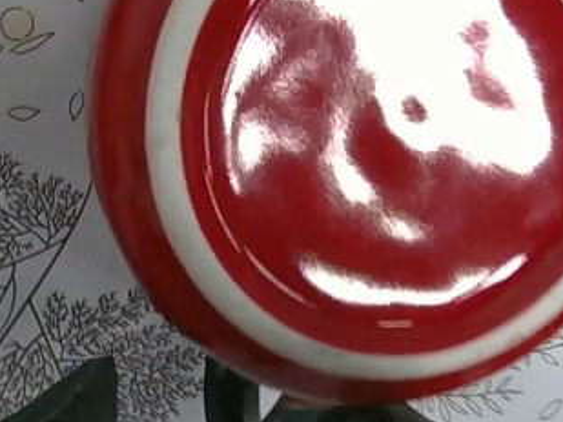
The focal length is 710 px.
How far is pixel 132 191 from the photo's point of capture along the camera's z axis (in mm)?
87

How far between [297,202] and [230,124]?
1.3 cm

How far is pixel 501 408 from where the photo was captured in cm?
20.7

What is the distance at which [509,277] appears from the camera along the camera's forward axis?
3.88 inches

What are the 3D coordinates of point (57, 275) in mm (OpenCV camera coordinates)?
(-56, 16, 172)

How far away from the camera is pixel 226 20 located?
0.279 feet

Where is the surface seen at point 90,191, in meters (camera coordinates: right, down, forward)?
(-0.046, -0.005, 0.170)

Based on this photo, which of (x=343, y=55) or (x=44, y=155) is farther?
(x=44, y=155)

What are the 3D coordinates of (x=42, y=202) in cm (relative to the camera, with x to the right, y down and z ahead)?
(-5.7, -0.2, 16.8)

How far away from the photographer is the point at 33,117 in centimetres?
16.4

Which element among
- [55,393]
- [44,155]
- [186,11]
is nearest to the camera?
[186,11]

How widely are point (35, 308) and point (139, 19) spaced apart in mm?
109

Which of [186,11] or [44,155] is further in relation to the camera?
[44,155]

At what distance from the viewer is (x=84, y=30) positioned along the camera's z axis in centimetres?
16.3

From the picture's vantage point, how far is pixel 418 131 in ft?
0.31

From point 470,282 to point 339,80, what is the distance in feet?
0.11

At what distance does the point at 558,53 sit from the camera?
9.6 cm

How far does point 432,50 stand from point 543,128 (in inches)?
0.73

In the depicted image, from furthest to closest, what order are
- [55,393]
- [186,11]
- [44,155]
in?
[44,155], [55,393], [186,11]

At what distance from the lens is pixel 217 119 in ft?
0.28

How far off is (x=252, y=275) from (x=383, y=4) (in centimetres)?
3.7

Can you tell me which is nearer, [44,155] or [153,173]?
[153,173]
